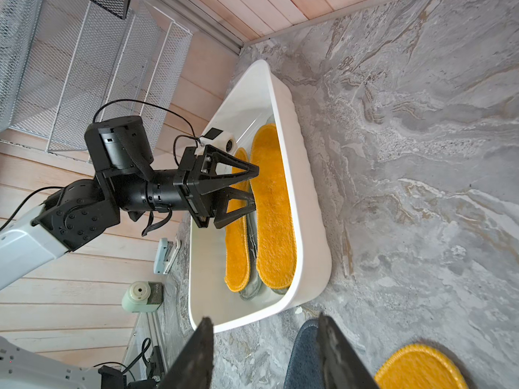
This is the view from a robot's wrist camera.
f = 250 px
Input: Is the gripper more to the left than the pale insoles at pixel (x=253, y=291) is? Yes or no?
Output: no
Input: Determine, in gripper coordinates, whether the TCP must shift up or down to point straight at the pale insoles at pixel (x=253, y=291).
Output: To aim directly at the pale insoles at pixel (x=253, y=291), the end effector must shift, in its own frame, down.
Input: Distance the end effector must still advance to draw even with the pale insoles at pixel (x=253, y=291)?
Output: Only counting the approach direction, the pale insoles at pixel (x=253, y=291) are forward of the fingertip plane by 19.7 centimetres.
